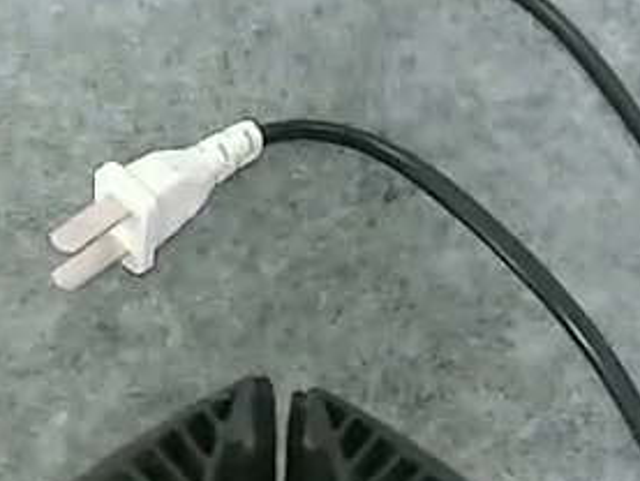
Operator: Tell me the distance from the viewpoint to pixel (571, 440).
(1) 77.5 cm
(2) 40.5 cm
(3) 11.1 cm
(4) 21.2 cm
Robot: 4
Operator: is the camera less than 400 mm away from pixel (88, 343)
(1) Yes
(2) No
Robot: 1
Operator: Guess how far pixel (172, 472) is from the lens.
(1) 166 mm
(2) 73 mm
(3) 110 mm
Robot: 3
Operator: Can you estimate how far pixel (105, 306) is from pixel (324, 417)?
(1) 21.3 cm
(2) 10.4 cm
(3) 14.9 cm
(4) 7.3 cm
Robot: 2
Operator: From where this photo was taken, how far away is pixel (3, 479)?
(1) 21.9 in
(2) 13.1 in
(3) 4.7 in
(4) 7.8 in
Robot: 4
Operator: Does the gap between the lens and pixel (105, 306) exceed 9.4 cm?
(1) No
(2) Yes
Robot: 2
